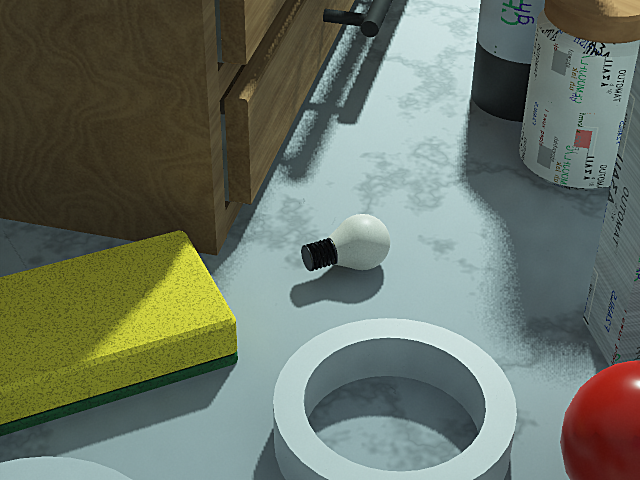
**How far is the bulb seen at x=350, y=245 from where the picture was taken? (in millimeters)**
565mm

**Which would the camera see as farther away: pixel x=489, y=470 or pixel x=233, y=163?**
pixel x=233, y=163

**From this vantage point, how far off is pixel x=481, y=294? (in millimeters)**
569mm

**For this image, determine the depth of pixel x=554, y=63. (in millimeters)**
595mm

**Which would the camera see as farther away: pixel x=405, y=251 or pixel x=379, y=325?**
pixel x=405, y=251

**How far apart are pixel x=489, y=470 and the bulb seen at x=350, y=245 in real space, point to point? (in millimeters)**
151mm

